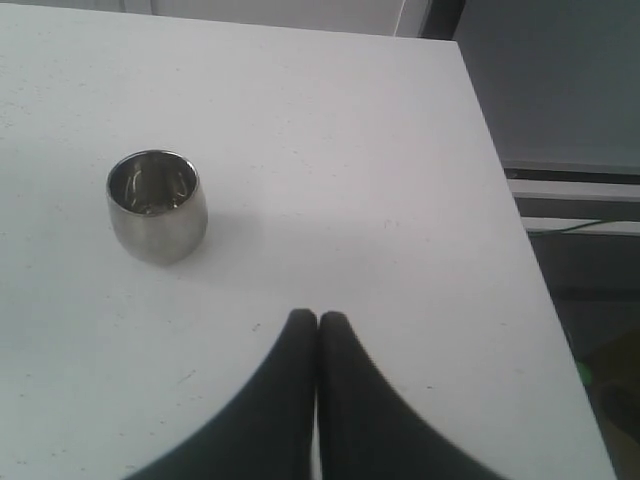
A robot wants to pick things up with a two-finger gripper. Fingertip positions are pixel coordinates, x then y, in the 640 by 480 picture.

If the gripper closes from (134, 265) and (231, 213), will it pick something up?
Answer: No

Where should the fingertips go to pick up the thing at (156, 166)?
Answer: [[98, 218], [214, 193]]

